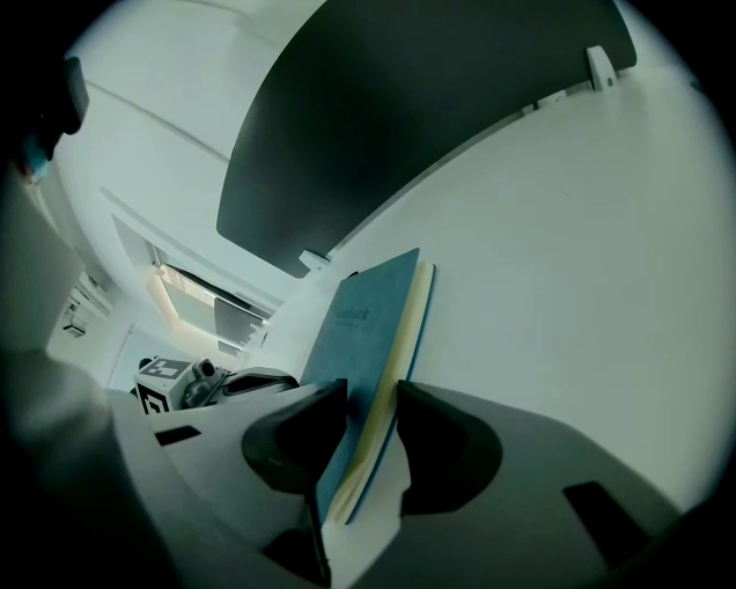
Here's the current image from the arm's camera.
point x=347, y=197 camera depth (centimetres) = 25.6
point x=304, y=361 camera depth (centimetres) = 25.5
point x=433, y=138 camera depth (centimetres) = 17.3
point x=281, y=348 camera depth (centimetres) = 37.7
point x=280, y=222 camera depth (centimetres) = 30.0
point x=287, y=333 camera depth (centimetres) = 39.2
